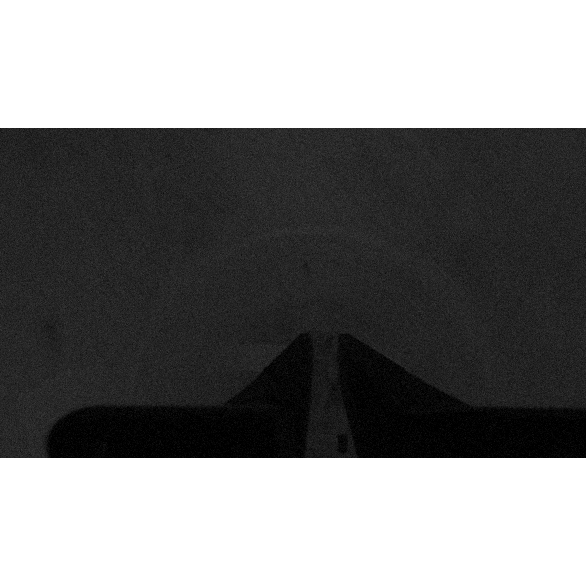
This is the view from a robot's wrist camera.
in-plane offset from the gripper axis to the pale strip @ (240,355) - 1.4 inches left / 0.8 inches down
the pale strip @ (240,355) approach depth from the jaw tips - 0.9 inches
